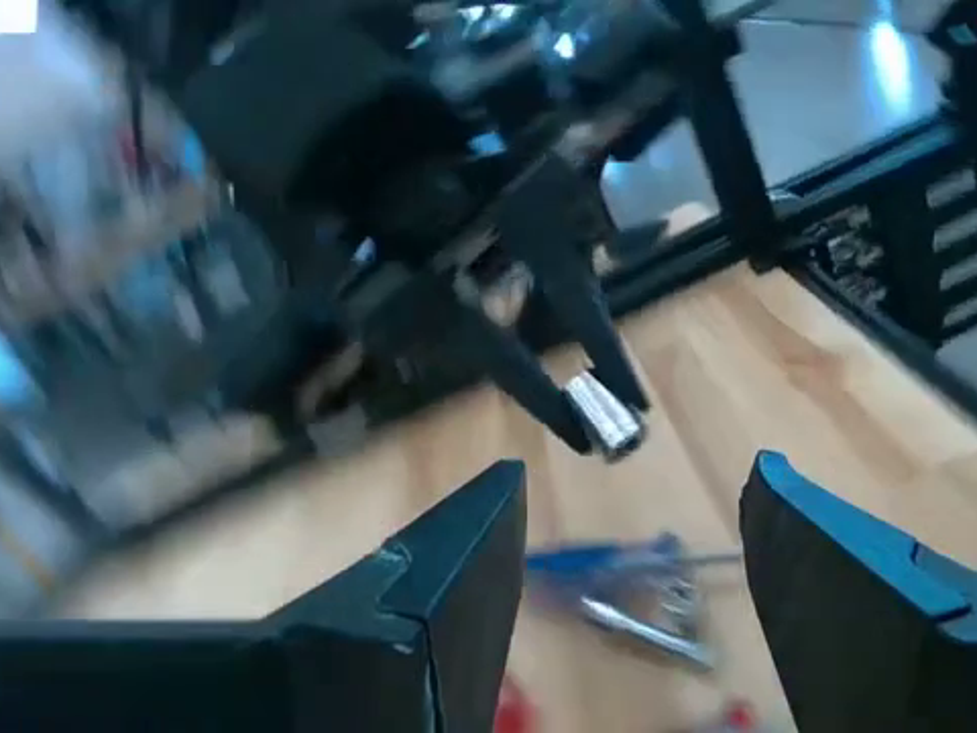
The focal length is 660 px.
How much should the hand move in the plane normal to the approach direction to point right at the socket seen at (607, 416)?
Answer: Left: 0.3 centimeters, then down: 2.2 centimeters
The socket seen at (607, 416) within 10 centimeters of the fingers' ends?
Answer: Yes
